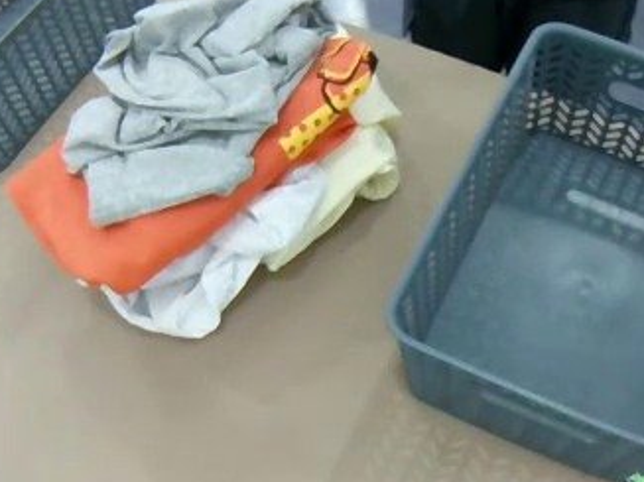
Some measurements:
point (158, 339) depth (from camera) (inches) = 22.4
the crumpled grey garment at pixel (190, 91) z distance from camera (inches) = 20.3
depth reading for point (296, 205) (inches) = 21.3
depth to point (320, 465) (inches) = 19.8
